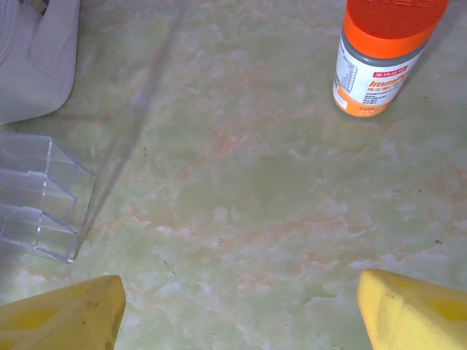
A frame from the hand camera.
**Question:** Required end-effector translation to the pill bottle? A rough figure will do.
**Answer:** 3 inches to the right, then 3 inches up, then 4 inches forward

